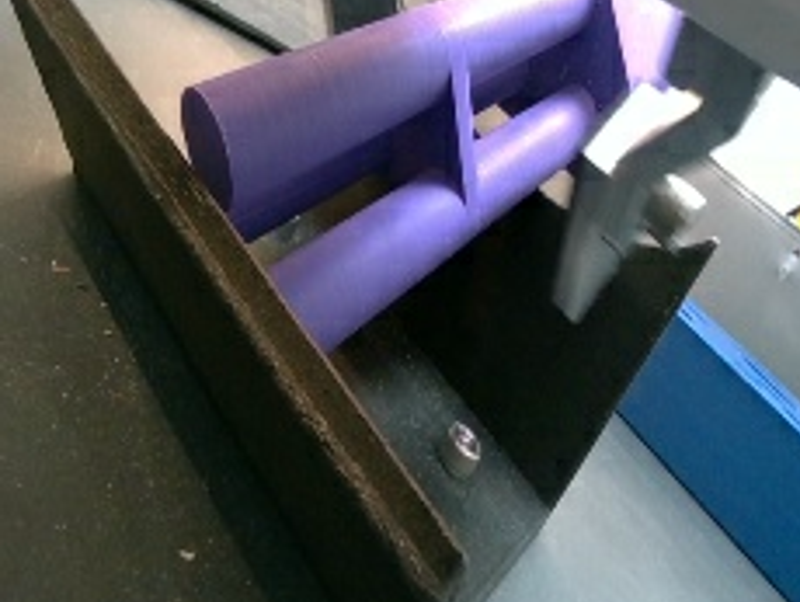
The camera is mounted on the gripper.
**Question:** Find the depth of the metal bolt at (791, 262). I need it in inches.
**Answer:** Close to 19.6 inches.

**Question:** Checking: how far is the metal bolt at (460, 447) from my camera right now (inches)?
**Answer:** Roughly 5.0 inches from the viewpoint.

